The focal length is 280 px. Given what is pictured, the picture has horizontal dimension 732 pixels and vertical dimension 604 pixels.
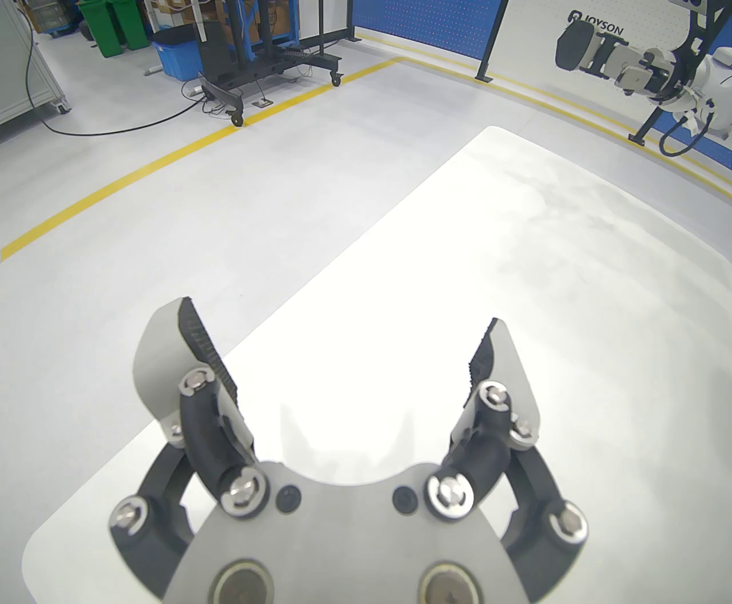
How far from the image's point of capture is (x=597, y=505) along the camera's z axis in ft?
0.79

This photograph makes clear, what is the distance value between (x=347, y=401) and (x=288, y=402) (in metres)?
0.06

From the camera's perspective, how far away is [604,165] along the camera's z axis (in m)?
1.77

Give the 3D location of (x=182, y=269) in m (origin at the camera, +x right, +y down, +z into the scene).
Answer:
(-0.679, -0.154, 1.097)

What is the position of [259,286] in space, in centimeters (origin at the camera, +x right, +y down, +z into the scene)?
(-35.2, -7.9, 107.3)

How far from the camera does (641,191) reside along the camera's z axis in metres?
1.64

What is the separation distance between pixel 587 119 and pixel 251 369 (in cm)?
322.4

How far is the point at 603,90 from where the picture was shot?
1954 mm

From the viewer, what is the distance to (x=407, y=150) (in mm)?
1672

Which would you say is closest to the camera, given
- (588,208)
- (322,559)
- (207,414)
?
(322,559)

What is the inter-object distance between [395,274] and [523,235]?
239mm

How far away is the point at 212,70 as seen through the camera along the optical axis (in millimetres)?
1684

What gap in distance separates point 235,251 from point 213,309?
28.8 centimetres

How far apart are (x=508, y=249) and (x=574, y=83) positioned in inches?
113.23

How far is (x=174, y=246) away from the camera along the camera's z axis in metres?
1.15

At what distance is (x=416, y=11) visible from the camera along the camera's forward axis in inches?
91.67

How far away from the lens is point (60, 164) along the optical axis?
144.4cm

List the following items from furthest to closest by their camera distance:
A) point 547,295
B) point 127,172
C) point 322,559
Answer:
1. point 127,172
2. point 547,295
3. point 322,559

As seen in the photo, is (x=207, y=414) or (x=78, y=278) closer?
(x=207, y=414)

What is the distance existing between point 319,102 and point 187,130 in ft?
3.09

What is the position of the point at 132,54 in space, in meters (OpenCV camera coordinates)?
(-2.203, -2.571, 2.490)

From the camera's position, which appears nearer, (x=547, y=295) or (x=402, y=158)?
(x=547, y=295)

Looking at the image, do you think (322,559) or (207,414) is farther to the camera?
(207,414)
